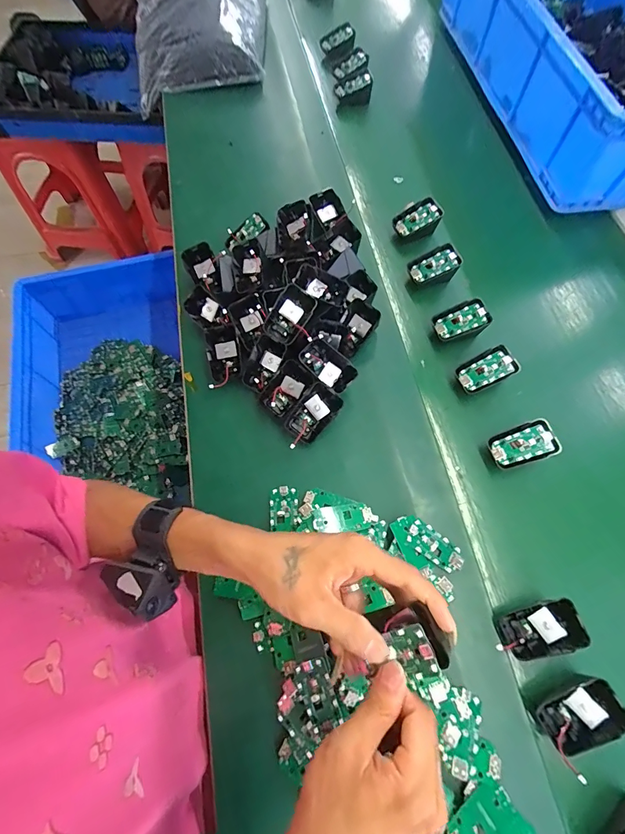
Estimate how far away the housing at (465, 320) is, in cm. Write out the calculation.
Opposite edges: (434, 335), (487, 310)
True size ≈ 7.9 cm
Size in the image = √((487 - 434)² + (335 - 310)²) = 59 px
Focal length ≈ 380 px
Distance from the camera = focal length × true size / size in the image = 380 × 7.9 / 59 = 50.9 cm
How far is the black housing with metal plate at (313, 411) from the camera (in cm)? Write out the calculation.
Opposite edges: (335, 393), (290, 448)
True size ≈ 8.5 cm
Size in the image = √((335 - 290)² + (448 - 393)²) = 71 px
Distance from the camera = focal length × true size / size in the image = 380 × 8.5 / 71 = 45.5 cm
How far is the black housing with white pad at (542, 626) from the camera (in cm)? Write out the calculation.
Opposite edges: (496, 646), (584, 627)
True size ≈ 8.7 cm
Size in the image = √((584 - 496)² + (646 - 627)²) = 90 px
Distance from the camera = focal length × true size / size in the image = 380 × 8.7 / 90 = 36.7 cm
